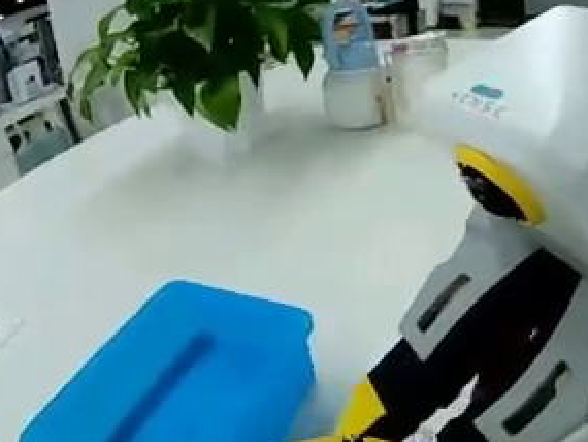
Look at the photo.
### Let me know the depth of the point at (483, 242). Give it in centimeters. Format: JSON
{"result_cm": 14.5}

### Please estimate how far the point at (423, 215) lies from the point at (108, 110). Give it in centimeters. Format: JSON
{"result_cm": 305.4}

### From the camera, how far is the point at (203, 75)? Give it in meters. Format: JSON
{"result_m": 0.553}

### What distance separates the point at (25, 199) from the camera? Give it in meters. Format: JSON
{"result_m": 0.734}

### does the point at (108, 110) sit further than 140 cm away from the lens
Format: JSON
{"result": true}

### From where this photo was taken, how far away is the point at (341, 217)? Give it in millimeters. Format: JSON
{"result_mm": 449}

